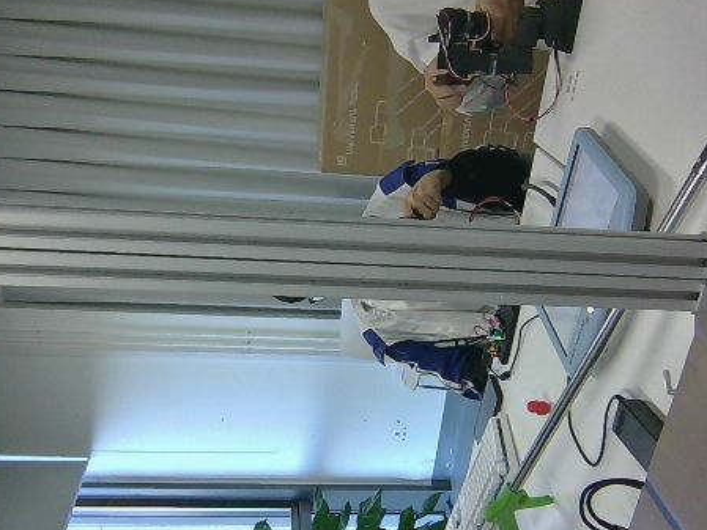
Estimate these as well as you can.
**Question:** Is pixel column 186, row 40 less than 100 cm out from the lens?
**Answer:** no

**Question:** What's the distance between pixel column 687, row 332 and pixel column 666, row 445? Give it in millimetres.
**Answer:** 162 mm

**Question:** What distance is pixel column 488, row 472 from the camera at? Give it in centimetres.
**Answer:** 133.7 cm

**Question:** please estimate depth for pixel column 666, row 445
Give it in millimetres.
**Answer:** 698 mm

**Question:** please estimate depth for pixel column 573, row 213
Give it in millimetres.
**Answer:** 1038 mm

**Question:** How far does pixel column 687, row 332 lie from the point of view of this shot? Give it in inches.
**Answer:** 31.8 in

